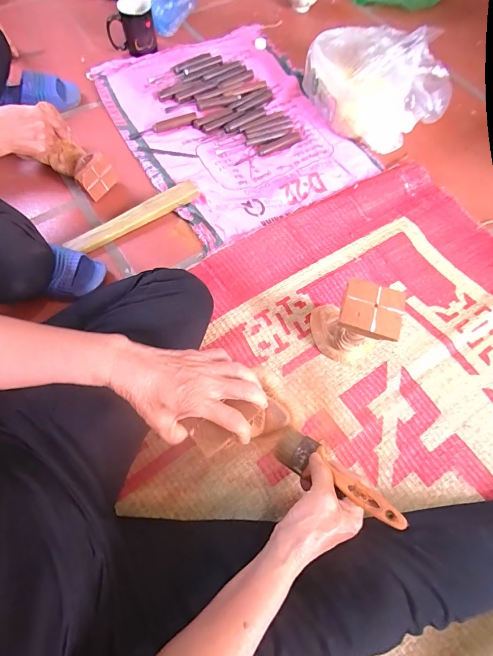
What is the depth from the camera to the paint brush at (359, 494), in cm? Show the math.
Opposite edges: (277, 441), (408, 524)
Physical size across the line of sight ≈ 18.1 cm
Size in the image = √((408 − 277)² + (524 − 441)²) = 155 px
Focal length ≈ 340 px
Depth = focal length × physical size ÷ size in the image = 340 × 18.1 ÷ 155 = 39.7 cm
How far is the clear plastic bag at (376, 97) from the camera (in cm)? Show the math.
Opposite edges: (302, 87), (451, 87)
Physical size across the line of sight ≈ 33.3 cm
Size in the image = 451 − 302 = 149 px
Depth = focal length × physical size ÷ size in the image = 340 × 33.3 ÷ 149 = 76.0 cm
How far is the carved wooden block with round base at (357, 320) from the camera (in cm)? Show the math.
Opposite edges: (309, 319), (402, 319)
Physical size across the line of sight ≈ 14.4 cm
Size in the image = 402 − 309 = 93 px
Depth = focal length × physical size ÷ size in the image = 340 × 14.4 ÷ 93 = 52.6 cm
